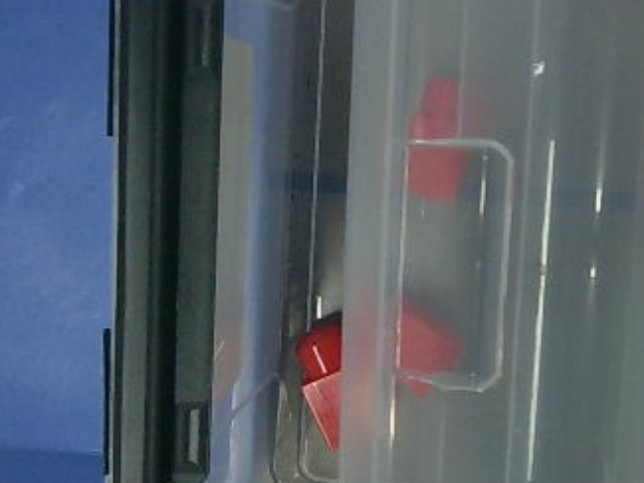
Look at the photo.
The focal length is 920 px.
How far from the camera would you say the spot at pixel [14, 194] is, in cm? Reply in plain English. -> That's 49.7 centimetres.
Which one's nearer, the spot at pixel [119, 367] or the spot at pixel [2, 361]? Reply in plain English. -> It's the spot at pixel [119, 367].
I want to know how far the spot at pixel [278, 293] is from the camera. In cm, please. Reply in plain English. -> 48.5 centimetres or so.
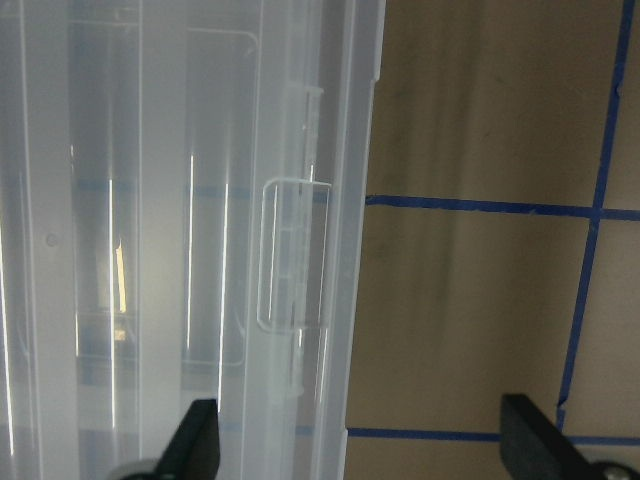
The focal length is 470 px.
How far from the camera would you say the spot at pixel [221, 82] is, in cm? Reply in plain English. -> That's 37.8 centimetres.
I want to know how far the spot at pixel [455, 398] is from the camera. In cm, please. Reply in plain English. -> 47.8 centimetres or so.
